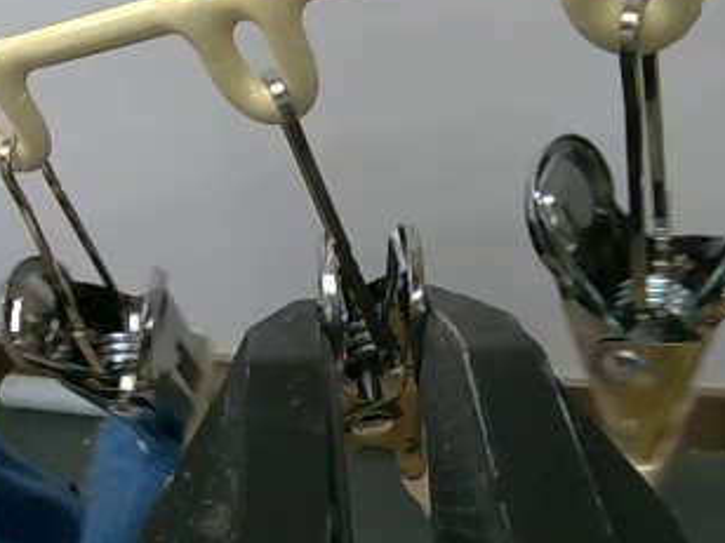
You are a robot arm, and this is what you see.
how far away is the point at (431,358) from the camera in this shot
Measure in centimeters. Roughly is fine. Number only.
10
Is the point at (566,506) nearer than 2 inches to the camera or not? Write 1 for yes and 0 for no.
0
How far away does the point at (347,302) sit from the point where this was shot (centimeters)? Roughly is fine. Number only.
11
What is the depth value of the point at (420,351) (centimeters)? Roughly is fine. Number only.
10
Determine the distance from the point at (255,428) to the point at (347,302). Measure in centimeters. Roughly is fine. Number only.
4
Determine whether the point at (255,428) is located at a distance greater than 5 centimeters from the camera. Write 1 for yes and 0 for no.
1
